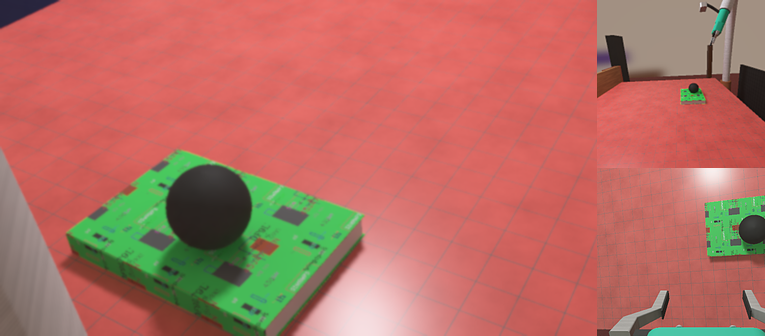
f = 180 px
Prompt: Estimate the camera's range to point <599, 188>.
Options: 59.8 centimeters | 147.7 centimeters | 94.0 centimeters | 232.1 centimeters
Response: 59.8 centimeters

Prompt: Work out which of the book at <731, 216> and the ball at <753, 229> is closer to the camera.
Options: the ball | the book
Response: the ball

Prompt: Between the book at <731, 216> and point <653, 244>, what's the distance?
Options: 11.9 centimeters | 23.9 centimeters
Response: 23.9 centimeters

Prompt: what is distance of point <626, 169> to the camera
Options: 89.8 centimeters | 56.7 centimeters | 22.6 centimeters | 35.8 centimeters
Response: 56.7 centimeters

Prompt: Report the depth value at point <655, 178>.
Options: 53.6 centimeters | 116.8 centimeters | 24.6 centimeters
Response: 53.6 centimeters

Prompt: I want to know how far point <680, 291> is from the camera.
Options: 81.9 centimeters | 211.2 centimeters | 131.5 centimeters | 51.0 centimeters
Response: 51.0 centimeters

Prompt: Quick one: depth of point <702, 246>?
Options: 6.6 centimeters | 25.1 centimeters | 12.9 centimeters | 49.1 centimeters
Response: 49.1 centimeters

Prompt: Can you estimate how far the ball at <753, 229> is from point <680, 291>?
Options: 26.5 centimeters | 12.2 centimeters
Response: 26.5 centimeters

